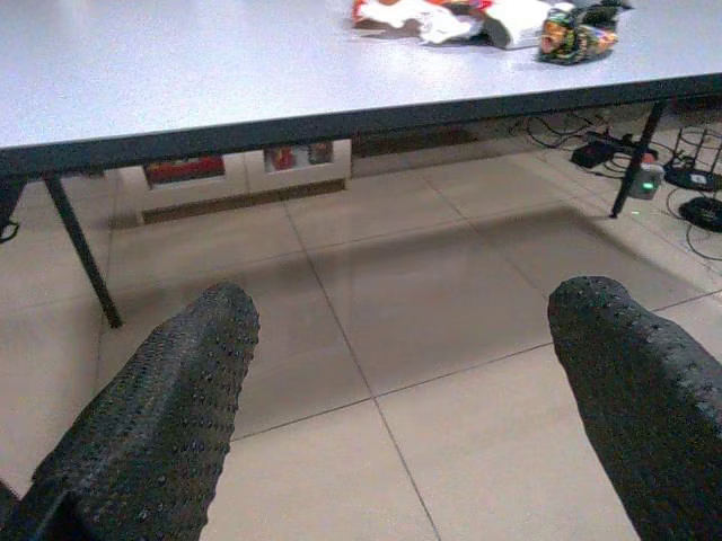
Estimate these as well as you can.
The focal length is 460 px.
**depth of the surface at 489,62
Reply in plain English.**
The camera is separated from the surface at 489,62 by 0.441m.

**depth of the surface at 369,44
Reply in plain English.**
The camera is separated from the surface at 369,44 by 0.483m.

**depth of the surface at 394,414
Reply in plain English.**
The camera is separated from the surface at 394,414 by 0.955m.

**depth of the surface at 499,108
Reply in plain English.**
The camera is separated from the surface at 499,108 by 0.372m.

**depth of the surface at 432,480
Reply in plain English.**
The camera is separated from the surface at 432,480 by 0.858m.

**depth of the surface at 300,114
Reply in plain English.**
The camera is separated from the surface at 300,114 by 0.326m.

